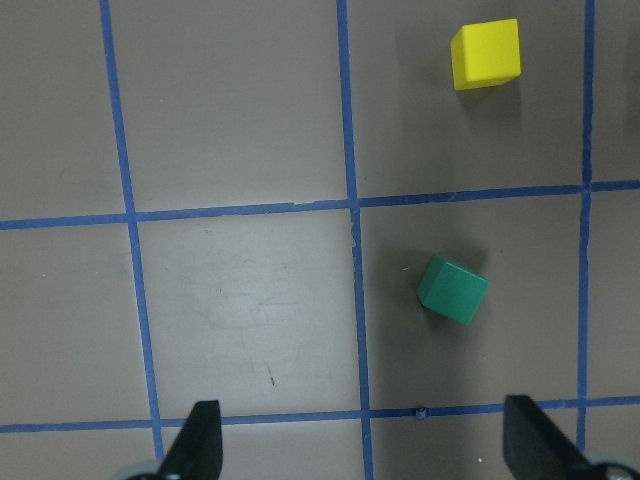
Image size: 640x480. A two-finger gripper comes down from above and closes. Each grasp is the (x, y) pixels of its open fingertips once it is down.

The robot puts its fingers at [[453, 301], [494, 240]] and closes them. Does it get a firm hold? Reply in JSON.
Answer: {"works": false, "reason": "finger_hits_object"}

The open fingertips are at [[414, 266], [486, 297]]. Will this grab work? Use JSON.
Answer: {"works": true}

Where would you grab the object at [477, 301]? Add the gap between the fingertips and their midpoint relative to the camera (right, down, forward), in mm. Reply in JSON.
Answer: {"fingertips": [[429, 318], [471, 249]], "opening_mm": 86, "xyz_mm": [130, 49, 498]}

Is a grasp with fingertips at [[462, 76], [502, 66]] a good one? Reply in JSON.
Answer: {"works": false, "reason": "too_narrow"}

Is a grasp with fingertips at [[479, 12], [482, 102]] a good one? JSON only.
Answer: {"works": true}

